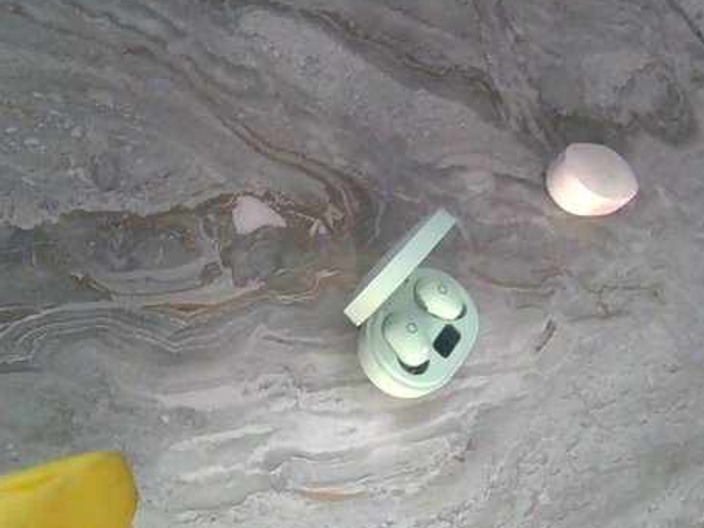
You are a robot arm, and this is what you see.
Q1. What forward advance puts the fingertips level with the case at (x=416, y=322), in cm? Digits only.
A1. 13.1

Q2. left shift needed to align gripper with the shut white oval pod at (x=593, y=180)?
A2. no

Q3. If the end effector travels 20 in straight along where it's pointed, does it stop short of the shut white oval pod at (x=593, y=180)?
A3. no

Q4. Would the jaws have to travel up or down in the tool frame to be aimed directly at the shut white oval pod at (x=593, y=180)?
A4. down

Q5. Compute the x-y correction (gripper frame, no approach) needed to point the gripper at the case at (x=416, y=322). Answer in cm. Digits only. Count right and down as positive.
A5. [-0.6, 5.3]

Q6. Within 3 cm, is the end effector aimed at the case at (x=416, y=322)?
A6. no

